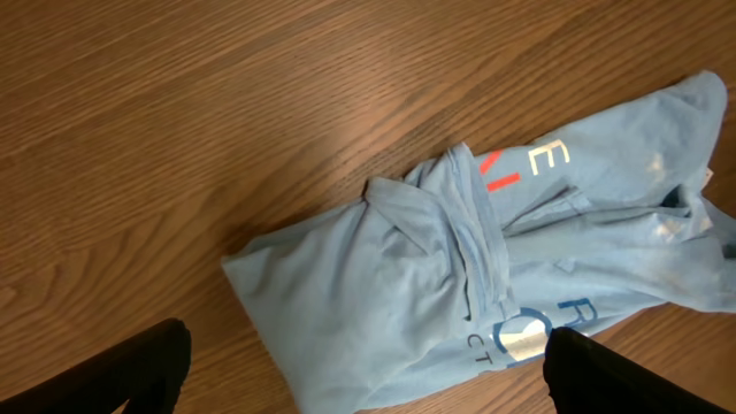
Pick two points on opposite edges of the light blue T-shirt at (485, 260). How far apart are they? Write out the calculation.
Real size ~ 41.1 cm
Opposite edges: (257, 328), (702, 196)
Apparent size = sqrt((702 - 257)**2 + (328 - 196)**2) = 464 px
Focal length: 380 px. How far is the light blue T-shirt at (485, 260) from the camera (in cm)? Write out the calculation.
Depth = focal length * real size / apparent size = 380 * 41.1 / 464 = 33.7 cm
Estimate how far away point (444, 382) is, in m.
0.335
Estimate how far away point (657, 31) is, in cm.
33.7
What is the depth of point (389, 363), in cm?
32.8
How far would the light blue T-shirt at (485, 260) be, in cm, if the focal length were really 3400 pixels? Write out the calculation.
Depth = focal length * real size / apparent size = 3400 * 41.1 / 464 = 301.2 cm
